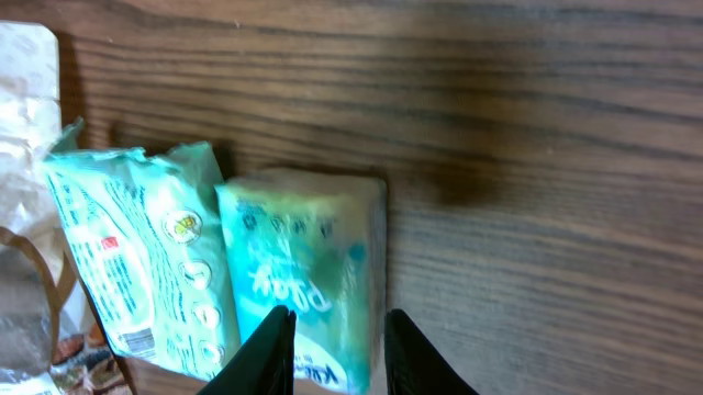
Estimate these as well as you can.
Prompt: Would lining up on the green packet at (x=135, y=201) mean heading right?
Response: nope

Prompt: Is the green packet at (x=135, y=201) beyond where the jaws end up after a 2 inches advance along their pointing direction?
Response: nope

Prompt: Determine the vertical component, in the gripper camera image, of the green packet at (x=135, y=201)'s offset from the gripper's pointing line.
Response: 0.9 inches up

